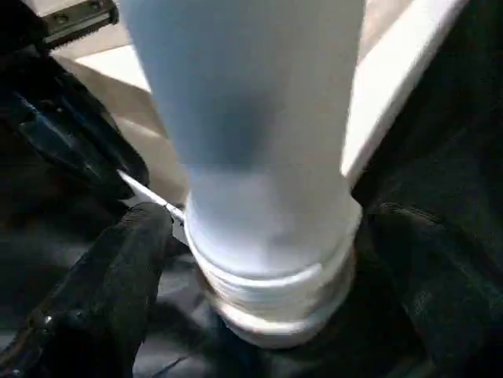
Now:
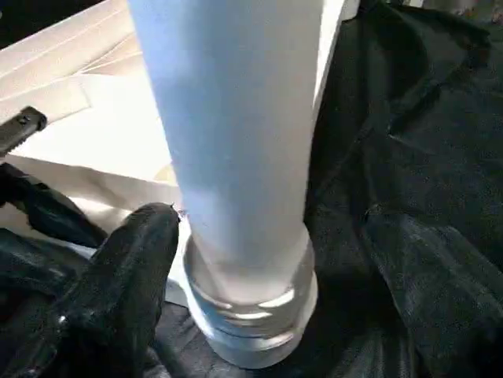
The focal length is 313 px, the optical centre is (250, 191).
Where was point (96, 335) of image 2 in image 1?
on the gripper
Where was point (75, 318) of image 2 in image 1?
on the gripper
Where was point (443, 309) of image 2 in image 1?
on the gripper
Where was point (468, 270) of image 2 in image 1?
on the gripper
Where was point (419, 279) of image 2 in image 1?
on the gripper
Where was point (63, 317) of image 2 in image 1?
on the gripper
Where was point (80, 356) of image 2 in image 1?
on the gripper
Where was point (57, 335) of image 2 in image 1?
on the gripper
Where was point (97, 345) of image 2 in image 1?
on the gripper
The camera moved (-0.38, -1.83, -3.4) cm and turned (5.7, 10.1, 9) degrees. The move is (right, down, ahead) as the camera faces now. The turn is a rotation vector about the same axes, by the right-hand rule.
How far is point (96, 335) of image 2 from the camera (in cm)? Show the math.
Match in image 1: it moves with the camera, so can't triangulate
Depth by eye ≈ 5.8 cm
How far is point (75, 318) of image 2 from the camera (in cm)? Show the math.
Match in image 1: it moves with the camera, so can't triangulate
Depth by eye ≈ 5.8 cm
